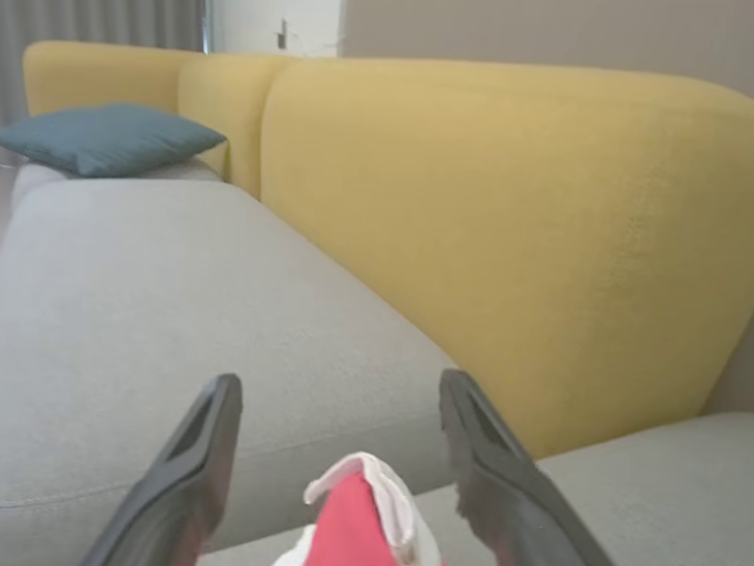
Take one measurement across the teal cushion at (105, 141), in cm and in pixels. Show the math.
Physical size ≈ 54.5 cm
Edge pixels: (16, 152), (212, 130)
Size in the image = sqrt((212 - 16)^2 + (152 - 130)^2) = 197 px
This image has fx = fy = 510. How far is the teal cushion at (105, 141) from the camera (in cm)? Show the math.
Distance from the camera = focal length * physical size / size in the image = 510 * 54.5 / 197 = 141.1 cm
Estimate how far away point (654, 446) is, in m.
0.48
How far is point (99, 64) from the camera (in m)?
2.19
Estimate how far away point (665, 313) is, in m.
0.52
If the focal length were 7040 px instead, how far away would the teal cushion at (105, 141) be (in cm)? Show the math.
Distance from the camera = focal length * physical size / size in the image = 7040 * 54.5 / 197 = 1947.6 cm
